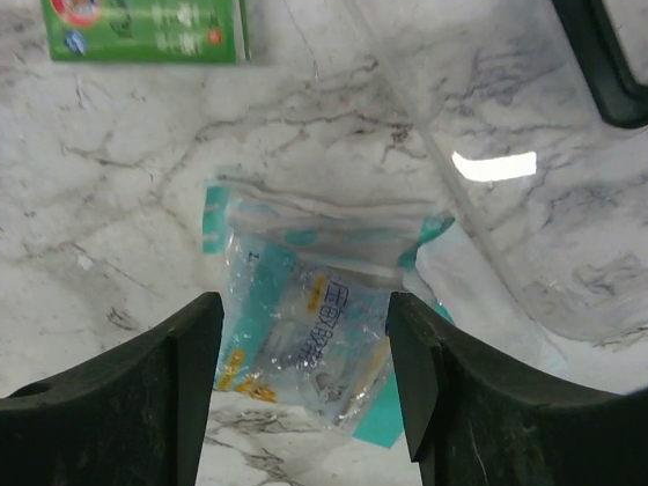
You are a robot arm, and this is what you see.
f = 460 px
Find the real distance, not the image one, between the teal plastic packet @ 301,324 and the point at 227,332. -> 29 mm
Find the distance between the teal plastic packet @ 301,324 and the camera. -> 176 mm
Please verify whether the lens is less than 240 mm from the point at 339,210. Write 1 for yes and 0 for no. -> 1
